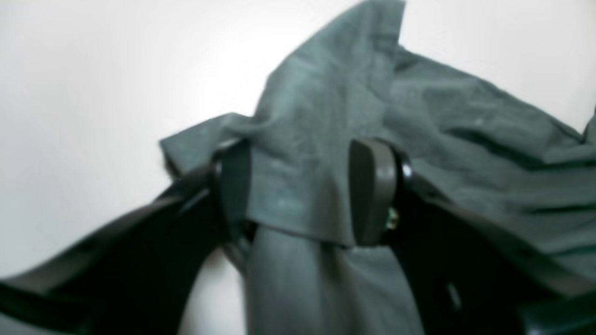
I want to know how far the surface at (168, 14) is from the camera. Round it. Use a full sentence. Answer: The surface at (168, 14) sits 17 centimetres from the camera.
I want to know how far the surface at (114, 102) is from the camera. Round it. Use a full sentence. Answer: The surface at (114, 102) sits 15 centimetres from the camera.
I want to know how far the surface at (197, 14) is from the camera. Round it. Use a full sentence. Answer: The surface at (197, 14) sits 17 centimetres from the camera.
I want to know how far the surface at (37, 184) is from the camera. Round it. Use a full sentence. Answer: The surface at (37, 184) sits 14 centimetres from the camera.
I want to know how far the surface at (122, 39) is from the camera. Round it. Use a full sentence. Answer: The surface at (122, 39) sits 16 centimetres from the camera.
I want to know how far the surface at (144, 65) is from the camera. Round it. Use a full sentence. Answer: The surface at (144, 65) sits 16 centimetres from the camera.
